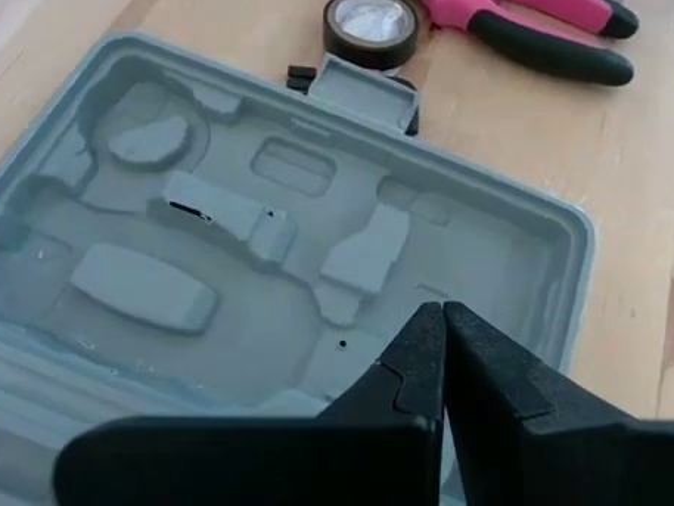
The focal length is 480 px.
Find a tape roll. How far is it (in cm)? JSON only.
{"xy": [370, 18], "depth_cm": 22.4}
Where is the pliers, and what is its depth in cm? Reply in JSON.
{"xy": [567, 56], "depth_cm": 23.1}
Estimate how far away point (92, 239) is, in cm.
17.6
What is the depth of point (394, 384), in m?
0.068
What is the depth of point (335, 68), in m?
0.191
